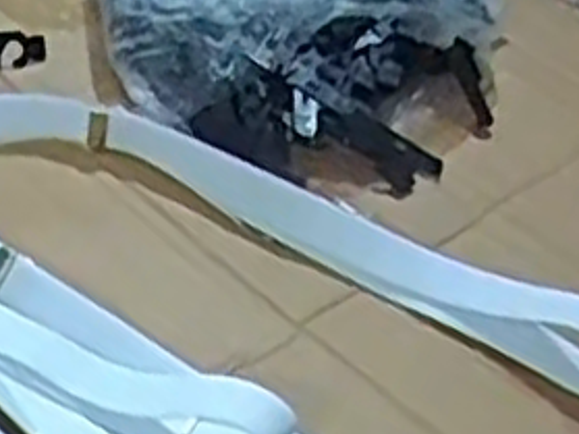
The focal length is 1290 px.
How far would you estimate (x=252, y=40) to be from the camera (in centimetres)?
70.8

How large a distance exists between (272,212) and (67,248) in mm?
107

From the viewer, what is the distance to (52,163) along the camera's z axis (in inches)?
27.28

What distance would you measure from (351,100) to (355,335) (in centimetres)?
16.3

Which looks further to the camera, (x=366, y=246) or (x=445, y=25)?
(x=445, y=25)

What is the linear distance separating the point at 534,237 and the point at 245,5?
0.203 metres

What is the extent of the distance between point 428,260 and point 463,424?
0.093m

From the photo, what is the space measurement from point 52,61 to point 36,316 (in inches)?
8.12

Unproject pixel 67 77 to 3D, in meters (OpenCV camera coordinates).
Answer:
(-0.128, -0.080, 0.739)

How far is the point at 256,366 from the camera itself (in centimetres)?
61.4

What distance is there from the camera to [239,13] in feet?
2.319

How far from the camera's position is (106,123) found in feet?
2.273

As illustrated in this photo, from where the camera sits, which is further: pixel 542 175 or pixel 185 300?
pixel 542 175

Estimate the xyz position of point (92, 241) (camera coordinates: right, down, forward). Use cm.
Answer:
(-10.1, 1.3, 66.2)

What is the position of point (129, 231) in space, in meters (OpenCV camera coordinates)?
(-0.083, 0.008, 0.668)

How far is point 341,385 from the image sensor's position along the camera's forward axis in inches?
23.87

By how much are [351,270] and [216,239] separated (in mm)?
71

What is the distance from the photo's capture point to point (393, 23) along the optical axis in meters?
0.741

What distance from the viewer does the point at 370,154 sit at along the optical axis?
28.25 inches

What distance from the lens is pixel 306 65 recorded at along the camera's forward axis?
0.721 metres

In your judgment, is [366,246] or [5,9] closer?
[366,246]
